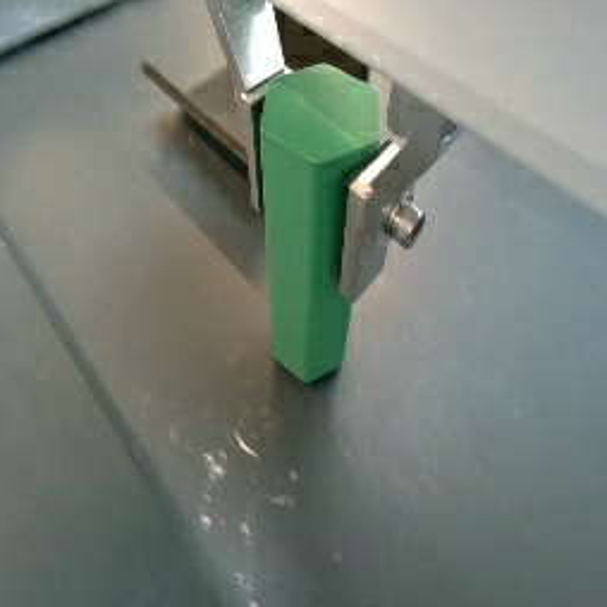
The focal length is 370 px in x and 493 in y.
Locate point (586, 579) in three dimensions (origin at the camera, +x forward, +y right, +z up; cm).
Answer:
(15.5, 11.7, -8.5)

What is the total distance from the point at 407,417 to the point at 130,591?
0.129 m

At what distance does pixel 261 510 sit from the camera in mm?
164

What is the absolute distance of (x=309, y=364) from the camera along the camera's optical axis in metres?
0.178

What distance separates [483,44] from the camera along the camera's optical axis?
6.5 centimetres

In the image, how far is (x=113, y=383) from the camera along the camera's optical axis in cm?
18.9

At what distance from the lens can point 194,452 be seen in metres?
0.174

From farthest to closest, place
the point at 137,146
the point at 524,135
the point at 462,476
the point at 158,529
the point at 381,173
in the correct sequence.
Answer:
the point at 137,146 > the point at 462,476 > the point at 158,529 > the point at 381,173 > the point at 524,135

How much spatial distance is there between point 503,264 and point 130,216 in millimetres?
238

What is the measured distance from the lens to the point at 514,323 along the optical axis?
210 mm

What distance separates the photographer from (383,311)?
212mm

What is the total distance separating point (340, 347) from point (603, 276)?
0.171m

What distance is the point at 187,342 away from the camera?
7.90 inches

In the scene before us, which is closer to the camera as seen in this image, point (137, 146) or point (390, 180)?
point (390, 180)

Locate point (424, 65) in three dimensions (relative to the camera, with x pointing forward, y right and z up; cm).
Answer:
(7.2, 2.3, 3.5)

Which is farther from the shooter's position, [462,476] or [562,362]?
[562,362]

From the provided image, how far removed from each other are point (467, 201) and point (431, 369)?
0.105 m

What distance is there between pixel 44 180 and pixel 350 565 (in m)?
0.268

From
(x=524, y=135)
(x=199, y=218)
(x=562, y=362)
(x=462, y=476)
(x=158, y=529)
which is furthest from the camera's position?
(x=199, y=218)

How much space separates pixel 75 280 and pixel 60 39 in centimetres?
23.3

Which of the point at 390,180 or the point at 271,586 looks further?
the point at 271,586

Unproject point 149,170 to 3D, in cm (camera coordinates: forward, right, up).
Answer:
(26.1, -10.9, 7.1)

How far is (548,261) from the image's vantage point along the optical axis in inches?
9.09
